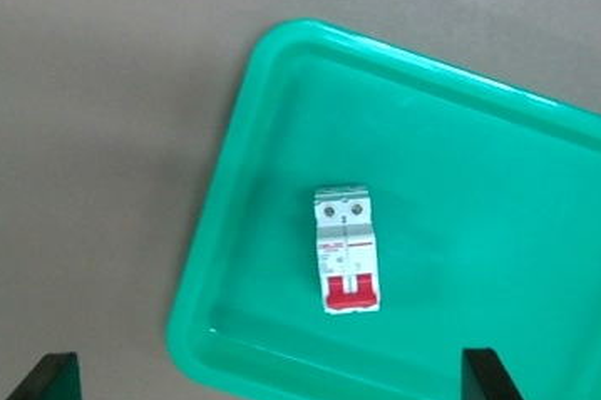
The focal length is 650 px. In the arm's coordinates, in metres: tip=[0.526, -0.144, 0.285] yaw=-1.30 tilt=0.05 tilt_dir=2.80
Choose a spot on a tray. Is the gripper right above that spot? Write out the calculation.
Tray: pixel (213, 226)
Spot straight below the gripper: (304, 150)
Error right in the picture: about -0.060 m
Error up in the picture: about -0.046 m
Picture right, in the arm's axes = (cos(yaw), sin(yaw)) = (cos(-1.30), sin(-1.30)) = (0.267, -0.964)
Picture up, in the arm's axes = (-sin(yaw), cos(yaw)) = (0.964, 0.267)
Move = error right * picture right + error up * picture up = -0.060 * (0.267, -0.964) + (-0.046) * (0.964, 0.267) = (-0.060, 0.046) m
New position = tip + move = (0.526, -0.144) + (-0.060, 0.046) = (0.466, -0.098) m
Length of the move = sqrt((-0.060)^2 + 0.046^2) = 0.076 m
Lined up (within 0.02 m)? 0.076 >= 0.02, so no
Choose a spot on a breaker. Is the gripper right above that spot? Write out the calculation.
Breaker: pixel (347, 251)
Spot straight below the gripper: (304, 150)
Error right in the picture: about 0.027 m
Error up in the picture: about -0.049 m
Picture right, in the arm's axes = (cos(yaw), sin(yaw)) = (cos(-1.30), sin(-1.30)) = (0.267, -0.964)
Picture up, in the arm's axes = (-sin(yaw), cos(yaw)) = (0.964, 0.267)
Move = error right * picture right + error up * picture up = 0.027 * (0.267, -0.964) + (-0.049) * (0.964, 0.267) = (-0.040, -0.039) m
New position = tip + move = (0.526, -0.144) + (-0.040, -0.039) = (0.486, -0.183) m
Length of the move = sqrt((-0.040)^2 + (-0.039)^2) = 0.056 m
Lined up (within 0.02 m)? 0.056 >= 0.02, so no
